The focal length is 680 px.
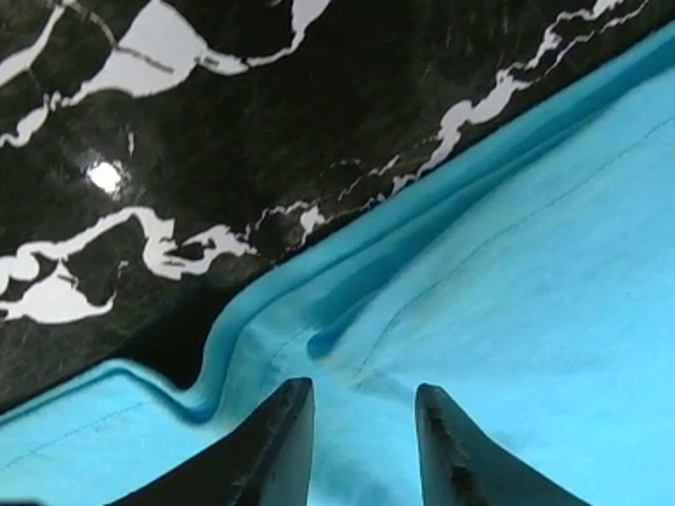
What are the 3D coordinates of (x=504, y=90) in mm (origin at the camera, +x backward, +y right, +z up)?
(-137, 33, 32)

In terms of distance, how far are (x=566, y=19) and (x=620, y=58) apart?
0.046ft

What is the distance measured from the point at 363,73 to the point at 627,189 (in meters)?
0.07

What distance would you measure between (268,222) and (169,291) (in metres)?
0.03

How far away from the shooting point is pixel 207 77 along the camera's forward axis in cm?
12.8

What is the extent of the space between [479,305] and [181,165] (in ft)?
0.25

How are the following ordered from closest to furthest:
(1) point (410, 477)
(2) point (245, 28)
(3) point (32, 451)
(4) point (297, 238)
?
(2) point (245, 28), (4) point (297, 238), (3) point (32, 451), (1) point (410, 477)

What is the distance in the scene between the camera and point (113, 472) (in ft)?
0.60

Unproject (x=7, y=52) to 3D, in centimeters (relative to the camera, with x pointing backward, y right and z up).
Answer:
(-12.2, -5.7, 3.4)

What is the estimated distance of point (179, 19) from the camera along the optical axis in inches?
4.80

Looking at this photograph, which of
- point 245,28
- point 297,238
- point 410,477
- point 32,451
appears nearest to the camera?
point 245,28

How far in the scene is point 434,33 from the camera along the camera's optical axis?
5.05 inches

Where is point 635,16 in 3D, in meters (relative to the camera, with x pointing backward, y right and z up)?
(-0.131, 0.057, 0.045)

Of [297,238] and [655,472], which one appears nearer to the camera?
[297,238]

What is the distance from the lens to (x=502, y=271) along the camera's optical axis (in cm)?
15.9

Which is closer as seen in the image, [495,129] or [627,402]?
[495,129]

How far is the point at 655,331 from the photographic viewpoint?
0.583 ft

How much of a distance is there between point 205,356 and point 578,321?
0.10m

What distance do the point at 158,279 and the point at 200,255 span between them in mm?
11

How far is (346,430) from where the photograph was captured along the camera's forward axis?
187 mm

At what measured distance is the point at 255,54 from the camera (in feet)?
0.42

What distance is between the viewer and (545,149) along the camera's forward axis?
14.2 centimetres
